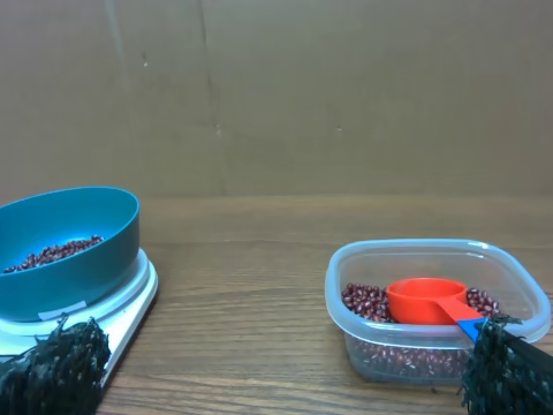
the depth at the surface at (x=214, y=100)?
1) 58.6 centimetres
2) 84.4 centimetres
1
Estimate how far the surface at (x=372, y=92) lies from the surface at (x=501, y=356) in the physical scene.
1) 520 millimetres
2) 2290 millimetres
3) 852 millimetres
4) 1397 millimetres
1
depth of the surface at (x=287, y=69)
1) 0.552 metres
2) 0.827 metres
1
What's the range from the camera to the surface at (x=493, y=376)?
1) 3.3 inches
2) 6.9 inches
1
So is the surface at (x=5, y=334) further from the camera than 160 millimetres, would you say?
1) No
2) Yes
2
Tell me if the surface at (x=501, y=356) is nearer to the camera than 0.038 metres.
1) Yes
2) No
2
